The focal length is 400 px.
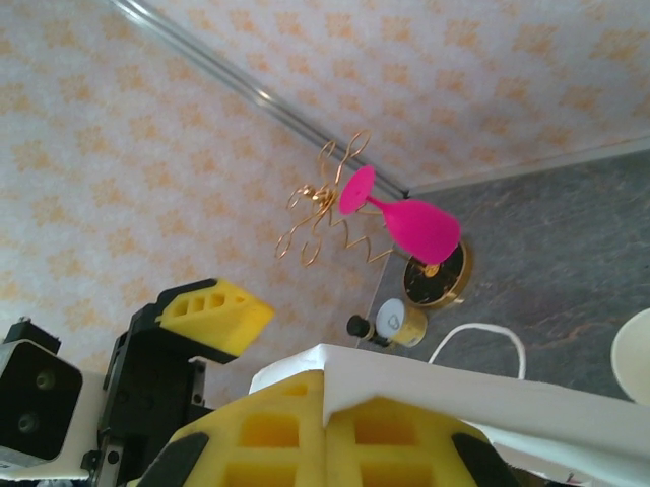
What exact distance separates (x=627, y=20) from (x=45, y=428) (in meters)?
0.638

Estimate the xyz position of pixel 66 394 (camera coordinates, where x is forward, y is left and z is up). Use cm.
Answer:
(18.7, 12.5, -7.3)

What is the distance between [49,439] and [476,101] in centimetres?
68.8

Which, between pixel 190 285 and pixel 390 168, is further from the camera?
pixel 390 168

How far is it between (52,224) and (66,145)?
140 mm

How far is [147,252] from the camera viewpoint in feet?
2.445

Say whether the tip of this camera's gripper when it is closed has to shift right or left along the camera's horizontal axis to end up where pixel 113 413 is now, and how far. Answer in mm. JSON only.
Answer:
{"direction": "left", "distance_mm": 110}

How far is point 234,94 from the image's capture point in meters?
0.838

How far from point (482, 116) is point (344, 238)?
0.424 meters

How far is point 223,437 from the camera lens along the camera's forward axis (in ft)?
0.205

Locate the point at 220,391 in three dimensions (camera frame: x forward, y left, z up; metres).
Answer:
(0.804, 0.220, -0.307)

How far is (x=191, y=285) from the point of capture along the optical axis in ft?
0.776

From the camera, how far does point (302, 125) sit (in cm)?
89.5

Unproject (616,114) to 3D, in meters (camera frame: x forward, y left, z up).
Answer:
(0.572, -0.419, 0.184)

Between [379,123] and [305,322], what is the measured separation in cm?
46.6

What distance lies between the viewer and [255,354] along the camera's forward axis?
84.6 cm

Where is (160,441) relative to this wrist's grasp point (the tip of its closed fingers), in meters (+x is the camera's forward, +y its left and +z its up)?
(0.120, 0.091, -0.074)

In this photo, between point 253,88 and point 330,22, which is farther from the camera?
point 253,88

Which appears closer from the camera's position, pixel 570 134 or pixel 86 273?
pixel 570 134

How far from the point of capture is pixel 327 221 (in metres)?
0.947

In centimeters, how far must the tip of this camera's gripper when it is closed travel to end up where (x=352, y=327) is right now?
67.5

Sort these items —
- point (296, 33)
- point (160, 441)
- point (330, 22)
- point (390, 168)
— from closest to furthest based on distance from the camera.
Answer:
point (160, 441)
point (330, 22)
point (296, 33)
point (390, 168)

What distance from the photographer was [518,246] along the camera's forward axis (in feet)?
2.172

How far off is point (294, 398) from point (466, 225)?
760mm

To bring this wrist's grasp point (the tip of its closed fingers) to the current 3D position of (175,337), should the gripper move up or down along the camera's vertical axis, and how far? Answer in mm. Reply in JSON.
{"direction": "down", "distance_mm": 22}

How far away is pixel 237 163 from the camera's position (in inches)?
33.03

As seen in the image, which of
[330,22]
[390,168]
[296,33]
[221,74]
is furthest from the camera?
[390,168]
